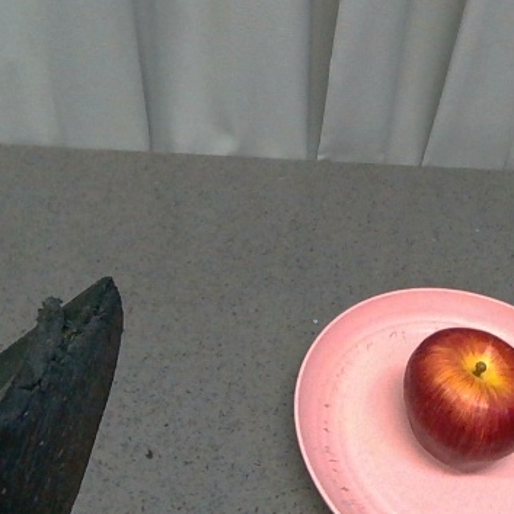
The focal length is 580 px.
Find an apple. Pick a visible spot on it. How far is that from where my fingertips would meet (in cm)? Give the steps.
Where the fingertips would meet: pixel (363, 299), depth ≈ 10.2 cm
Apple: pixel (469, 385), depth ≈ 33.9 cm
Forward = object depth − fingertip depth = 33.9 − 10.2 = 23.7 cm
Right of the fingertips ≈ 8.6 cm
Down from the fingertips ≈ 9.4 cm
Straight-line distance = √(forward² + right² + down²) = √(23.7² + 8.6² + 9.4²) = 26.9 cm
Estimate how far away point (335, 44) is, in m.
0.605
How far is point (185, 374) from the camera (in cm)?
42.4
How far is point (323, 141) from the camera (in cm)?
67.7
